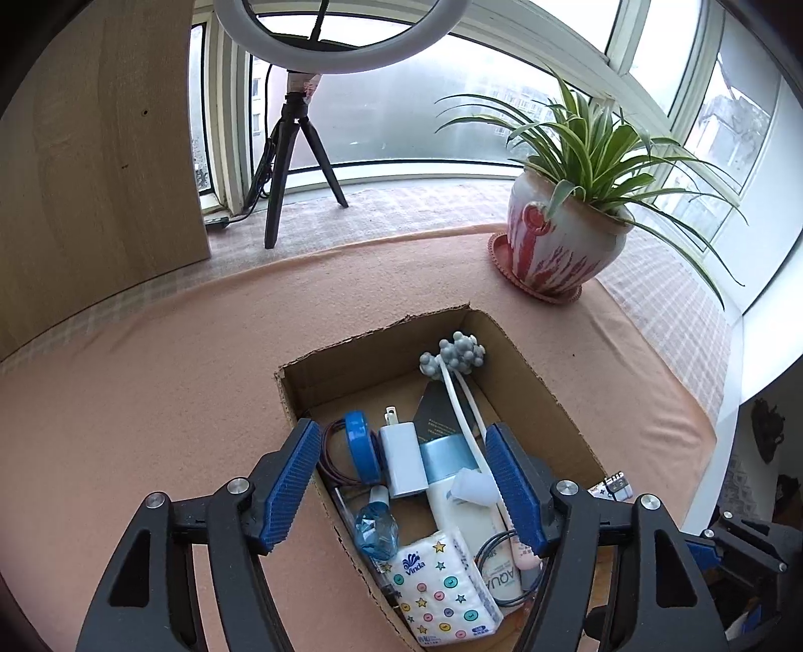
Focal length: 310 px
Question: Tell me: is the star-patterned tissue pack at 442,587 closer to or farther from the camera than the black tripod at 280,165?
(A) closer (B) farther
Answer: A

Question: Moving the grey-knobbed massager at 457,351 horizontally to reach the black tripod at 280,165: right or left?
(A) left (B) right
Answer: A

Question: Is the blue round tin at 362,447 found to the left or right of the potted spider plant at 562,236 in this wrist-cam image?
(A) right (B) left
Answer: B

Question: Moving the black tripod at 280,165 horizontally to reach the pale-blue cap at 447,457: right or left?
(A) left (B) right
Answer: B

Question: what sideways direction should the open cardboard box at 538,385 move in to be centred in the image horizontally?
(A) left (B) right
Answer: A

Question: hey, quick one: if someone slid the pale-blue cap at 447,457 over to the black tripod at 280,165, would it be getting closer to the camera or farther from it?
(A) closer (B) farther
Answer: B

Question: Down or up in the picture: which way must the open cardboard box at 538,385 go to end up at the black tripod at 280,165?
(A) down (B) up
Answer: B

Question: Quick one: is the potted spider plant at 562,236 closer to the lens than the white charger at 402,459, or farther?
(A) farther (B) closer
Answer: A

